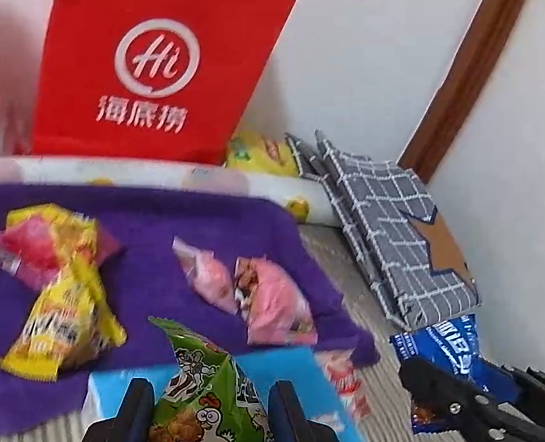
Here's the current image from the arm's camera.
> For this image, determine the depth of the spot at (371,344). A rough figure will do.
Measured from the camera, the spot at (371,344) is 36 cm away.
> Which has the larger distance to the camera, the spot at (246,299) or the spot at (520,206)?
Comparing the spot at (246,299) with the spot at (520,206), the object at greater depth is the spot at (520,206).
> which is deeper the spot at (332,169) or the spot at (55,431)
In this photo, of the spot at (332,169) and the spot at (55,431), the more distant one is the spot at (332,169).
> What is the depth value of the spot at (486,95)? A rough figure will do.
Along the camera's viewing axis, the spot at (486,95) is 67 cm out.
